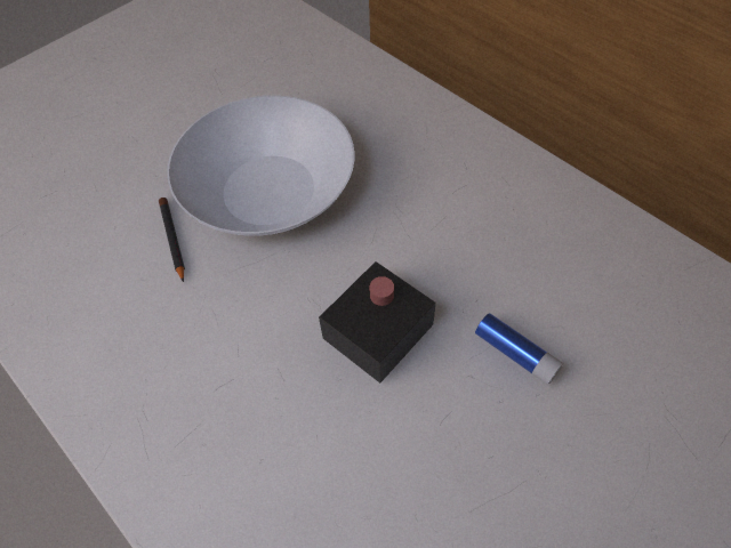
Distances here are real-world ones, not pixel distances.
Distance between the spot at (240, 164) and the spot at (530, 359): 0.342 meters
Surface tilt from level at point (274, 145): 38°
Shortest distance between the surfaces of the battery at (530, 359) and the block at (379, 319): 0.035 meters
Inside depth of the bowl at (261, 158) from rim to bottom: 0.043 meters
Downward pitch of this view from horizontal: 57°
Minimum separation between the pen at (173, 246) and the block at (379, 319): 0.138 meters
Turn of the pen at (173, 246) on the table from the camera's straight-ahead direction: 17°
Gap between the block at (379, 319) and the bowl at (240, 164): 0.067 meters
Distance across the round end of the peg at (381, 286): 0.019 meters
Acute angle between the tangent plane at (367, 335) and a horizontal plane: 0°
